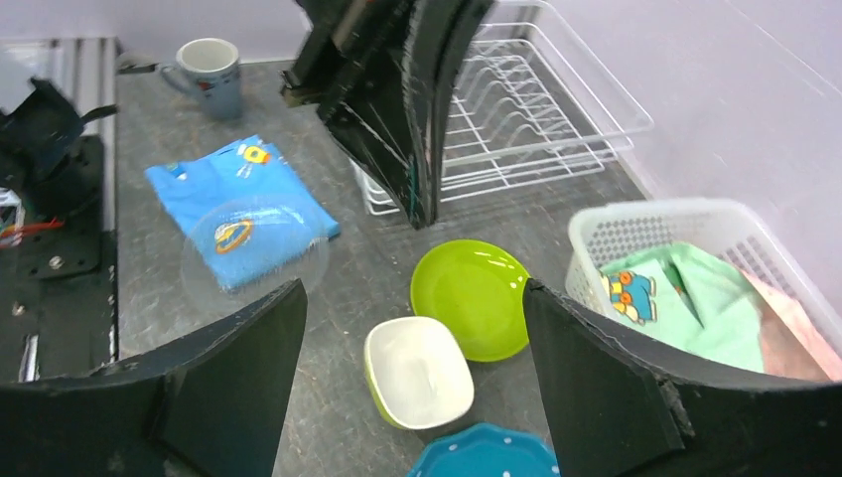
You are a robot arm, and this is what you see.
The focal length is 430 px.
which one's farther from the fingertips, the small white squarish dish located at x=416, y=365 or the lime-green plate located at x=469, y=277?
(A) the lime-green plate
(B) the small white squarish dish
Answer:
A
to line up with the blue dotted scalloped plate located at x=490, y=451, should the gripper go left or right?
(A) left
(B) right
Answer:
B
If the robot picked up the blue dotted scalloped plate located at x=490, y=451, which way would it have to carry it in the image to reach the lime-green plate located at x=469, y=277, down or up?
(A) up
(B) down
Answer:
A
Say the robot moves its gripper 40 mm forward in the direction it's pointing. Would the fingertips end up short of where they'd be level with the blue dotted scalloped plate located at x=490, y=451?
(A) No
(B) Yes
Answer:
A
